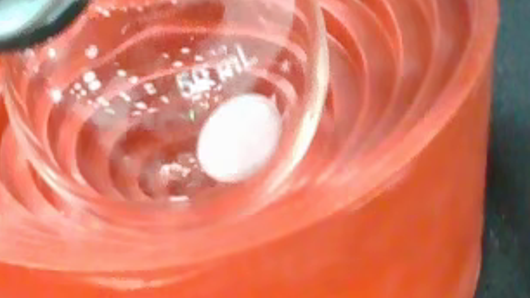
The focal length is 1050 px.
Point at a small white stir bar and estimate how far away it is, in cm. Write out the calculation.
Pixel: (239, 141)
Endpoints: (205, 172), (274, 104)
Apparent size = √((274 − 205)² + (172 − 104)²) = 97 px
Physical size ≈ 1.3 cm
Depth = focal length × physical size ÷ apparent size = 1050 × 1.3 ÷ 97 = 14.1 cm
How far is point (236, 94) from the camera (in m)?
0.143
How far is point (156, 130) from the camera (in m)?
0.147
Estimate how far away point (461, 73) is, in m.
0.134
